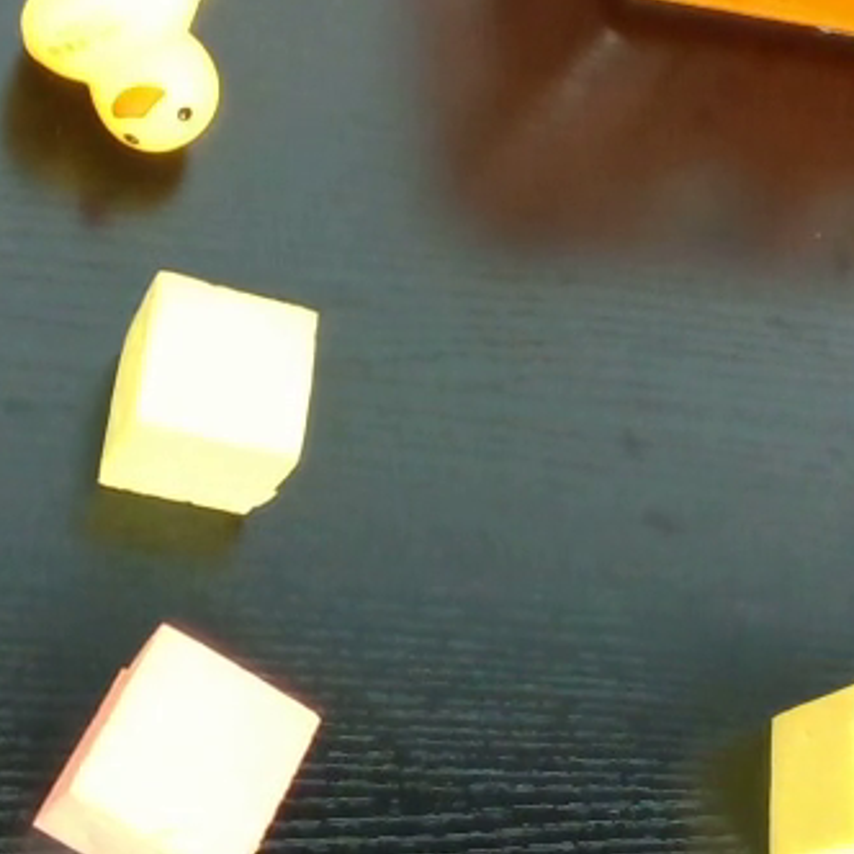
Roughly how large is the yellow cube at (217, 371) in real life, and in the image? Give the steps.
Physical span: about 4.8 cm
Edges: (190, 501), (234, 292)
Span in pixels = sqrt((234 - 190)^2 + (501 - 292)^2) = 214 px
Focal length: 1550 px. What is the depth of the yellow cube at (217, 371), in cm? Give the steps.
Depth = focal length * physical span / span in pixels = 1550 * 4.8 / 214 = 34.8 cm
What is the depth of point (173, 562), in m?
0.344
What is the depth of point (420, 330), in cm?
39.5
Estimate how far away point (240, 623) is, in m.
0.344
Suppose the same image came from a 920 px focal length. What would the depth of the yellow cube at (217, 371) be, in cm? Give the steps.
Depth = focal length * physical span / span in pixels = 920 * 4.8 / 214 = 20.6 cm
